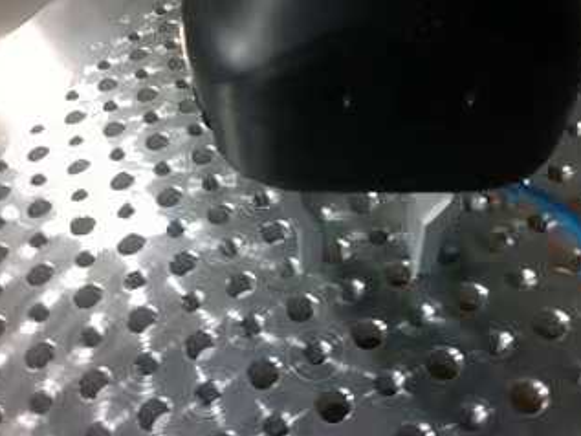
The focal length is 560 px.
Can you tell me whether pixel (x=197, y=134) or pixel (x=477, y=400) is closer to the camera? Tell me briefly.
It looks like pixel (x=477, y=400) is nearer.

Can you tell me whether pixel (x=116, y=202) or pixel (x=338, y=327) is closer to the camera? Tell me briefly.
It looks like pixel (x=338, y=327) is nearer.

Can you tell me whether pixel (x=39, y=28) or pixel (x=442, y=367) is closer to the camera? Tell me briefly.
It looks like pixel (x=442, y=367) is nearer.

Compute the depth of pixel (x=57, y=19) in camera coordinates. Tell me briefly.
Around 27.0 centimeters.

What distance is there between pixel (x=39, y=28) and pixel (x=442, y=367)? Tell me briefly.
Estimated: 23.7 centimeters.

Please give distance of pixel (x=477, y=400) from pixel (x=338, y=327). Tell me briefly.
The distance is about 3.9 centimeters.

